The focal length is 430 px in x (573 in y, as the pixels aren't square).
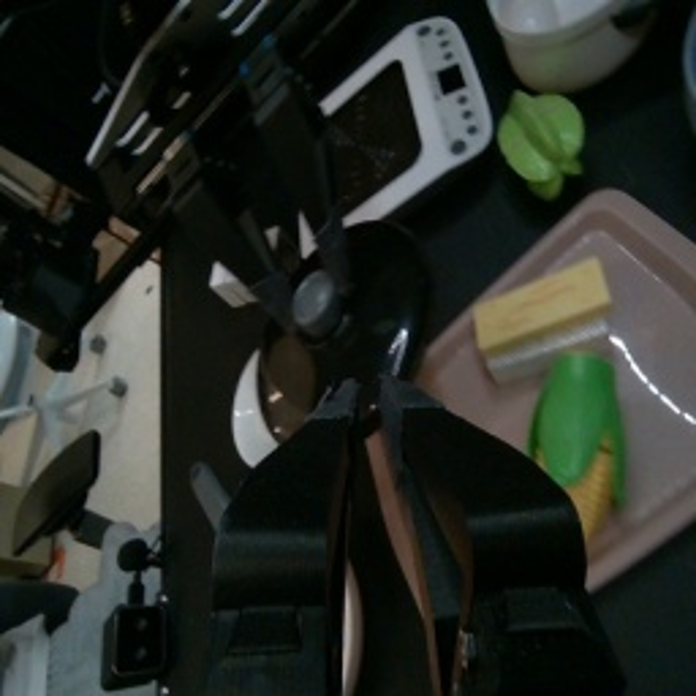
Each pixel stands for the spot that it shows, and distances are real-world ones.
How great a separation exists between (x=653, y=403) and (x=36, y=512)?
1.009m

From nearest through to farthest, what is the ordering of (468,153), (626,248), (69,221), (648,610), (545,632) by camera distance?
(545,632)
(648,610)
(626,248)
(468,153)
(69,221)

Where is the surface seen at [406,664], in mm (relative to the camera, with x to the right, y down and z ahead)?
(37, 156, 277)

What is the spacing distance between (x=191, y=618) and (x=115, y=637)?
63mm

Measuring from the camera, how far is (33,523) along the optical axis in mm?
821

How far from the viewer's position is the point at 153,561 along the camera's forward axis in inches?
17.49

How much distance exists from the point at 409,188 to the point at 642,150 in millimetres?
172

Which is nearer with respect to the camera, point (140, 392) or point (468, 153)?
point (468, 153)

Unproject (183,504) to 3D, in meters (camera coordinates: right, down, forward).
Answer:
(-0.179, 0.127, 0.455)

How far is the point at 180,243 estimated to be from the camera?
0.663 m

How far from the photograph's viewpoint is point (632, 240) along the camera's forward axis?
272 millimetres

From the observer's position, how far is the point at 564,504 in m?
0.074

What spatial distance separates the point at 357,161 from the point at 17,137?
27.93 inches

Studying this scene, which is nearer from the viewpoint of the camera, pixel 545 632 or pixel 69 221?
pixel 545 632

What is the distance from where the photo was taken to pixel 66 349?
752 millimetres

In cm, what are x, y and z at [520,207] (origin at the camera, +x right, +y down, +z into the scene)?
(13.7, -8.3, 34.1)

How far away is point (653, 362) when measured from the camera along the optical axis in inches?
9.83

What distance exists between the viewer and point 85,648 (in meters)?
0.677

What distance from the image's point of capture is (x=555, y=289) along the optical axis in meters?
0.260

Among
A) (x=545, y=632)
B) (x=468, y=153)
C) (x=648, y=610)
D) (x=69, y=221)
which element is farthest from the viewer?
(x=69, y=221)

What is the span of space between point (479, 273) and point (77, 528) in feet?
3.034

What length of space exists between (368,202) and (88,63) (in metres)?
0.607

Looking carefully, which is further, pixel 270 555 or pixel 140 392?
pixel 140 392
